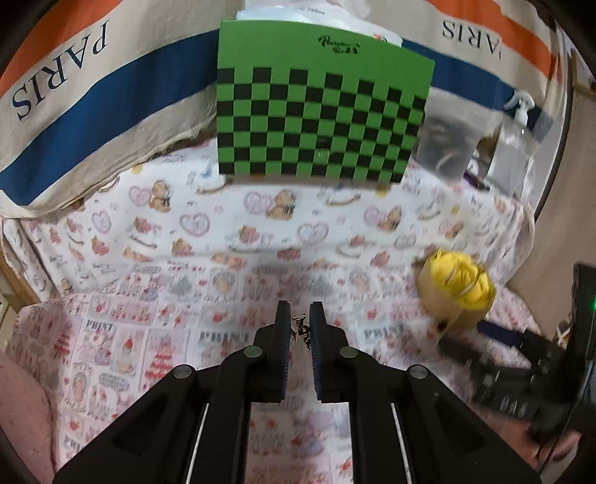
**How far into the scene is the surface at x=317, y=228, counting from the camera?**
10.1 in.

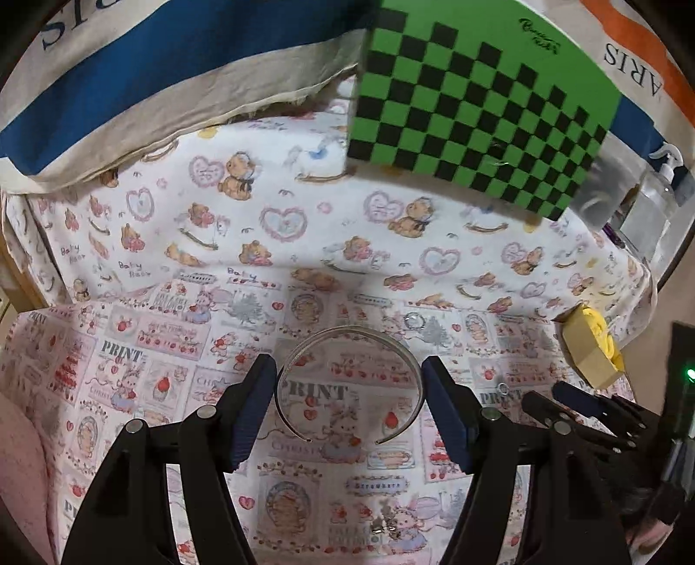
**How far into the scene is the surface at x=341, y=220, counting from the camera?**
7.5 in.

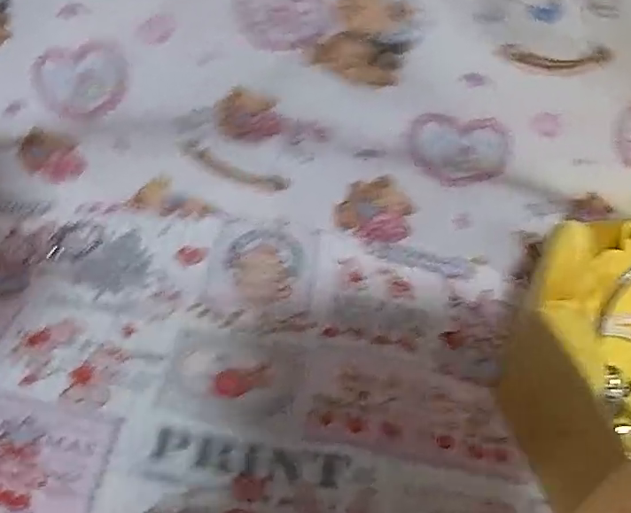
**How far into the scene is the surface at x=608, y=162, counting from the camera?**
7.0 in.

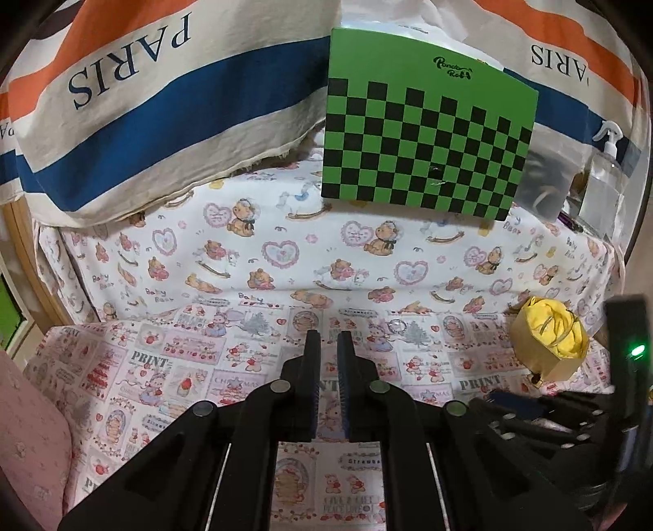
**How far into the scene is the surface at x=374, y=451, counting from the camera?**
6.1 in.

